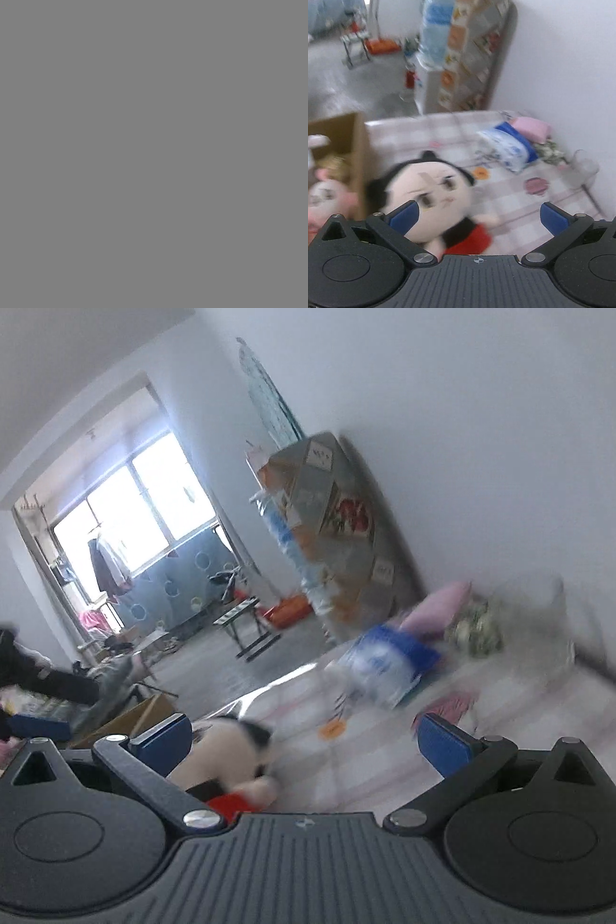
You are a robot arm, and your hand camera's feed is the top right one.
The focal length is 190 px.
Out of the pink cushion at (x=532, y=127) and the spot at pixel (x=521, y=97), closest to the camera is the pink cushion at (x=532, y=127).
Out of the red garment at (x=471, y=241) and the open brown cardboard box at (x=350, y=133), closest to the camera is the red garment.
Out of the spot at pixel (x=481, y=210) and the blue-and-white patterned soft pack at (x=509, y=149), closest to the camera is the spot at pixel (x=481, y=210).
Out of the spot at pixel (x=603, y=68) and the spot at pixel (x=403, y=28), closest to the camera is the spot at pixel (x=603, y=68).
Out of the spot at pixel (x=508, y=168) and the spot at pixel (x=494, y=100), closest to the camera is the spot at pixel (x=508, y=168).
In this image, the depth of the spot at pixel (x=470, y=97) is roughly 76.8 centimeters.
Taking depth into account, the spot at pixel (x=521, y=97) and the blue-and-white patterned soft pack at (x=509, y=149) are 31.7 centimeters apart.
